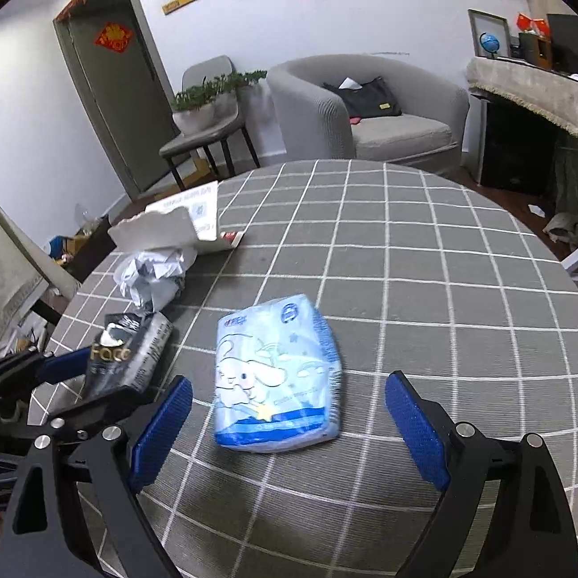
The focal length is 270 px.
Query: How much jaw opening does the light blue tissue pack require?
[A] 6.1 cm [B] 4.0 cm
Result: A
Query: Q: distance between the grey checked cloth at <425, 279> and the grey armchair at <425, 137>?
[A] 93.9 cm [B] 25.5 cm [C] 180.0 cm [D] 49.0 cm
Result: A
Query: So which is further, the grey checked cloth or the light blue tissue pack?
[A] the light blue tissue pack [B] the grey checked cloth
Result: B
